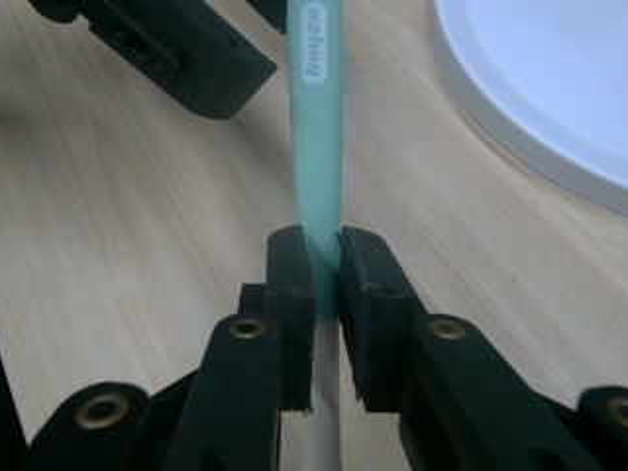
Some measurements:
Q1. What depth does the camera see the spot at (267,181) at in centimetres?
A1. 16.5 centimeters.

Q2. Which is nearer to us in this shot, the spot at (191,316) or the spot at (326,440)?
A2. The spot at (326,440).

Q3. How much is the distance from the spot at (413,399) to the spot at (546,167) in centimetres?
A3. 12.0 centimeters.

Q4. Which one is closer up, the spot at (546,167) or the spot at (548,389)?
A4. The spot at (548,389).

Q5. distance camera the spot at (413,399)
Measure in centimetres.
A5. 7.0 centimeters.

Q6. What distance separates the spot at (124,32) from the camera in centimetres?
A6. 9.5 centimeters.

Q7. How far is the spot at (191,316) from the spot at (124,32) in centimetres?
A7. 9.1 centimeters.

